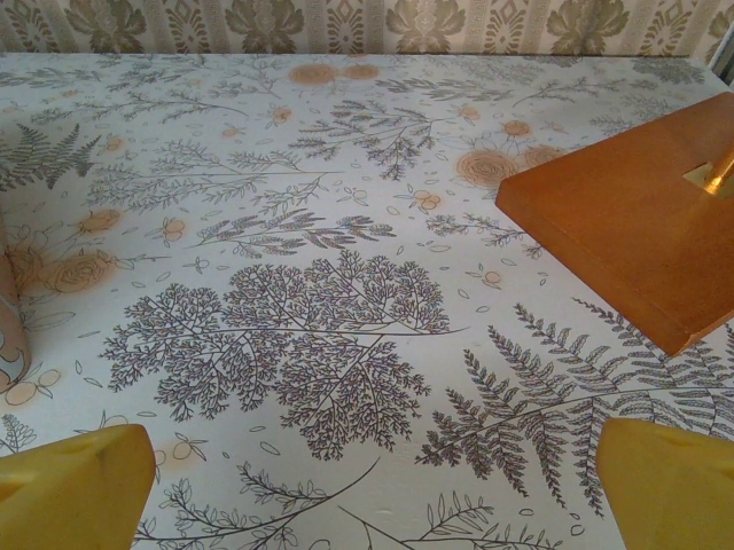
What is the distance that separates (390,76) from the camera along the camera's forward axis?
0.373 metres

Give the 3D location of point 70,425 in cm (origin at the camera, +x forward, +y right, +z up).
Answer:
(17.5, -11.8, -6.0)

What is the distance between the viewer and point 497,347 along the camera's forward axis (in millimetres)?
199

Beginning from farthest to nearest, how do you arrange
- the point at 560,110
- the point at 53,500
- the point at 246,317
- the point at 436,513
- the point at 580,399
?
the point at 560,110, the point at 246,317, the point at 580,399, the point at 436,513, the point at 53,500

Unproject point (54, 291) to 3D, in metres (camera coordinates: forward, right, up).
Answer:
(0.220, -0.157, -0.008)

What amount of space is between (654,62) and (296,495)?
1.480ft

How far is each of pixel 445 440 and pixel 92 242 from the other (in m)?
0.211

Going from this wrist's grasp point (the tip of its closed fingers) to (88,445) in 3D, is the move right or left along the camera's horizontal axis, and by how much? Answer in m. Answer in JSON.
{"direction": "left", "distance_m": 0.052}

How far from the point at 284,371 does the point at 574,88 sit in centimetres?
32.5

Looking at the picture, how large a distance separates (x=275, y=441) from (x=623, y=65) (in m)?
0.419

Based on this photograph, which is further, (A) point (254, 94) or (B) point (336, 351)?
(A) point (254, 94)

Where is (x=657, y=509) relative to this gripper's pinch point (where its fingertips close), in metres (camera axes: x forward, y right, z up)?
(-0.017, 0.048, -0.005)

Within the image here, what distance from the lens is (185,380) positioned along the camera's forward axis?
188mm

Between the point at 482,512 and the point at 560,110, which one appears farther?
the point at 560,110

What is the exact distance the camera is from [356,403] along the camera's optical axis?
7.15 inches

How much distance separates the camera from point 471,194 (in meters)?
0.270

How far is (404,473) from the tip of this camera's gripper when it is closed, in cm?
8.0

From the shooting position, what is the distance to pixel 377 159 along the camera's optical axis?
29.3 cm

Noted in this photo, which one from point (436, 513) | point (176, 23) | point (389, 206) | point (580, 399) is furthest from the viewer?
point (176, 23)

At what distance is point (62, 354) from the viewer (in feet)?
0.644

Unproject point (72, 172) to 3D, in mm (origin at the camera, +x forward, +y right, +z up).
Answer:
(285, -191, 66)

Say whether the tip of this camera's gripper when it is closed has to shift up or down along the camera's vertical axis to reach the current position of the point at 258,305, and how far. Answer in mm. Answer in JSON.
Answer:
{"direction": "up", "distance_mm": 21}

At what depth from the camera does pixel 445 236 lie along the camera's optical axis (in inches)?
9.68

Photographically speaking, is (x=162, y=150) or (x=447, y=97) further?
(x=447, y=97)

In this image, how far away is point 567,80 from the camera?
14.51 inches

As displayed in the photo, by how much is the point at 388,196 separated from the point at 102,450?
0.213 m
